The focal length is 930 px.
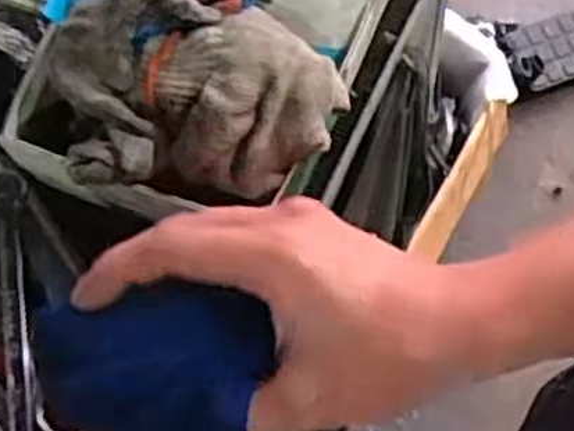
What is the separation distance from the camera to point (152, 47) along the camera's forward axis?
0.432m

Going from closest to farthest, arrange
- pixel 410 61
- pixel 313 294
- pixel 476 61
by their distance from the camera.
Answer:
pixel 313 294 < pixel 410 61 < pixel 476 61

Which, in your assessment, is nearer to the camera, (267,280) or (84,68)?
(267,280)

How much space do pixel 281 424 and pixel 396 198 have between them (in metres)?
0.250

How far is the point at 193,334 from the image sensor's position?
0.333 meters

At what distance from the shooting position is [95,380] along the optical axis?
33.6 cm

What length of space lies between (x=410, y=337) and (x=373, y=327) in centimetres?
1.5

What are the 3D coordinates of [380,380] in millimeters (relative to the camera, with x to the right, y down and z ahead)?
(33, 59, 331)

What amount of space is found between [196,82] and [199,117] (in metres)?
0.017

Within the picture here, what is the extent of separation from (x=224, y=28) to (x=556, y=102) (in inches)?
47.91

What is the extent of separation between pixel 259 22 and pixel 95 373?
0.189 m

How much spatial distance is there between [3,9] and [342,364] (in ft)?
1.035

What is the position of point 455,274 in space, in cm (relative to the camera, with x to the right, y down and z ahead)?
(6.6, 2.3, 36.3)

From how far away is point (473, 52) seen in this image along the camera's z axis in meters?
1.371

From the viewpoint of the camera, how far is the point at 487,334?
1.115 ft

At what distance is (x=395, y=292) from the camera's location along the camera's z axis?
33.7 centimetres

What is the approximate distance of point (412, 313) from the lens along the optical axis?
13.25 inches

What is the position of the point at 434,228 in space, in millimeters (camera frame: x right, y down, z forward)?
(205, 18, 1284)

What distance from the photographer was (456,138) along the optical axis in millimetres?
1321

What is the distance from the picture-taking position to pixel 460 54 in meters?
1.362

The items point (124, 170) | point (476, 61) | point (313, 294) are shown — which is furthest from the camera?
point (476, 61)

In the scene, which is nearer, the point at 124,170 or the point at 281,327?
the point at 281,327

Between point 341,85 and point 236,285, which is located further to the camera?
point 341,85
